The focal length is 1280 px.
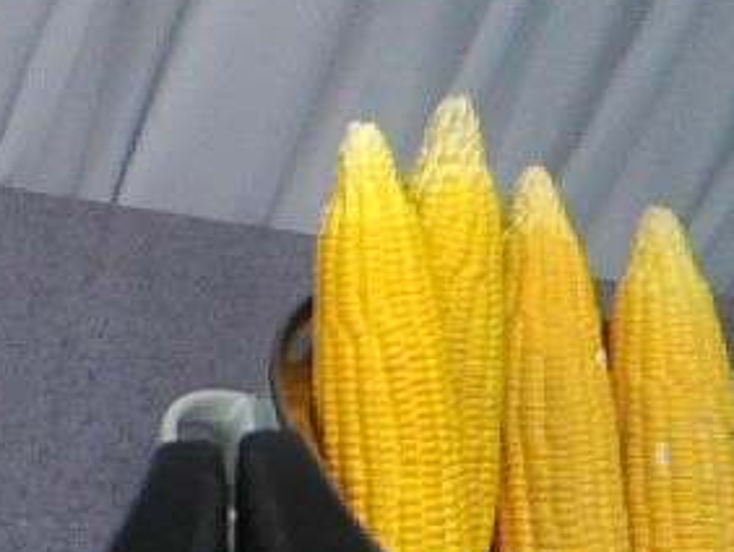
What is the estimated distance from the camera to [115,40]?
2.421ft

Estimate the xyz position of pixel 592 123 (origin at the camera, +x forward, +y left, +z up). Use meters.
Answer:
(0.908, -0.155, 0.106)

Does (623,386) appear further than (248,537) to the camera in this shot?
Yes

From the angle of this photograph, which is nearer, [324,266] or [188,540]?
[188,540]

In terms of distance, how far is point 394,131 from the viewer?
2.814ft

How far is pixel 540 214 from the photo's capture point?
1.726 ft

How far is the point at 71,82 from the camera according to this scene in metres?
0.735

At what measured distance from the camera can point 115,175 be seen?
794 mm

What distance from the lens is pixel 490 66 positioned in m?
0.839

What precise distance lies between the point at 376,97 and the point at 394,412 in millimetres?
447

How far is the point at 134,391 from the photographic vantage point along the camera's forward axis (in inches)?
24.85

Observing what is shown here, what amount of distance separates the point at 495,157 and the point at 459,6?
0.128 m

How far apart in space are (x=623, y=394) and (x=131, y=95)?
38.8cm

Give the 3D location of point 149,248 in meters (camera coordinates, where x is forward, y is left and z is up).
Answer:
(0.766, 0.130, 0.016)

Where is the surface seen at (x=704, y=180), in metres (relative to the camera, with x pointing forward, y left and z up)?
(0.986, -0.247, 0.071)

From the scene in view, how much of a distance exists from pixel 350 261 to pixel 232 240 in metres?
0.385

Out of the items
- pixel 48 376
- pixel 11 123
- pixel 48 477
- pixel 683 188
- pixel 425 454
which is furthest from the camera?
pixel 683 188

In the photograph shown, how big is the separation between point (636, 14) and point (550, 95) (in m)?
0.076

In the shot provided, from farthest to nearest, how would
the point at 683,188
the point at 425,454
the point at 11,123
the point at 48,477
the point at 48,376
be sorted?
1. the point at 683,188
2. the point at 11,123
3. the point at 48,376
4. the point at 48,477
5. the point at 425,454

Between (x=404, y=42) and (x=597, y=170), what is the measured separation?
0.609 ft

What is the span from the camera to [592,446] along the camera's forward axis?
48.8cm

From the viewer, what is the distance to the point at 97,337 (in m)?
0.661

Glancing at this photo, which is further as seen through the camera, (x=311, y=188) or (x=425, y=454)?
(x=311, y=188)
